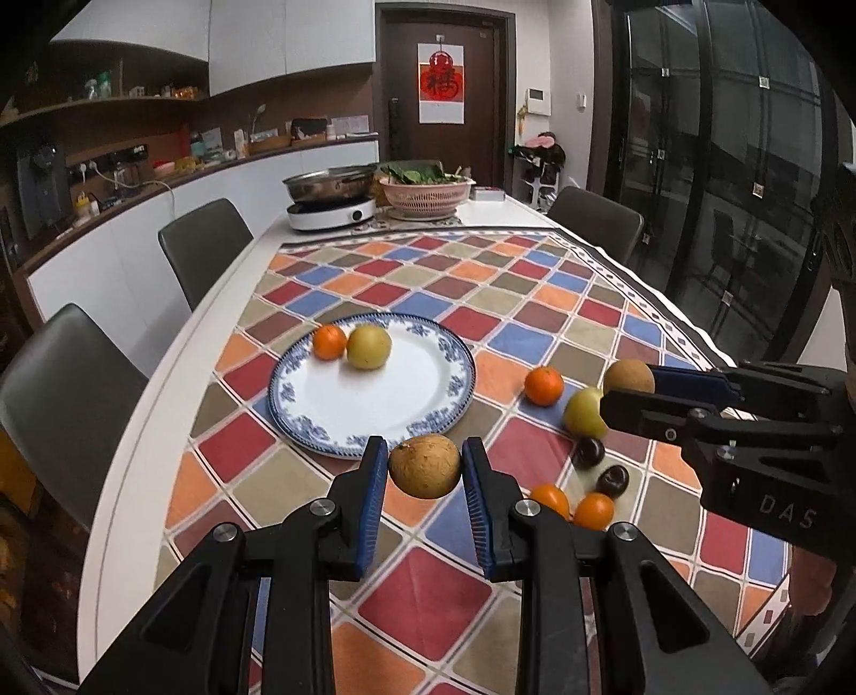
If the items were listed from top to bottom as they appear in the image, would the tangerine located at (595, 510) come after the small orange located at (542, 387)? yes
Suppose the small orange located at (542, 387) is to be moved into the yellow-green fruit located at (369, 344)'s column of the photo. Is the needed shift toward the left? yes
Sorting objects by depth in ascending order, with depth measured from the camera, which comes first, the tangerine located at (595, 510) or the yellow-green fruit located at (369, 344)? the tangerine
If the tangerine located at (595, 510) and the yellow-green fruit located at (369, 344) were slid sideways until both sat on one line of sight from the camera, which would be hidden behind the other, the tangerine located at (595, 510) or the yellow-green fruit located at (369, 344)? the yellow-green fruit
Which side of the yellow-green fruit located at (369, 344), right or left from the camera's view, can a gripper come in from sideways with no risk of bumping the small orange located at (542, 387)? left
